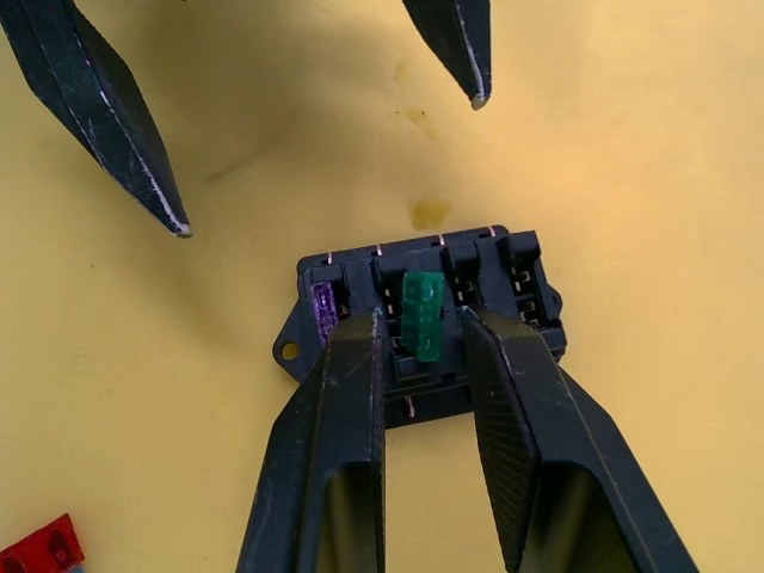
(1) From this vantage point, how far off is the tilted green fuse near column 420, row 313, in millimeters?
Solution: 109 millimeters
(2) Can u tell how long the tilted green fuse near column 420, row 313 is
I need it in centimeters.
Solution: 2 centimeters
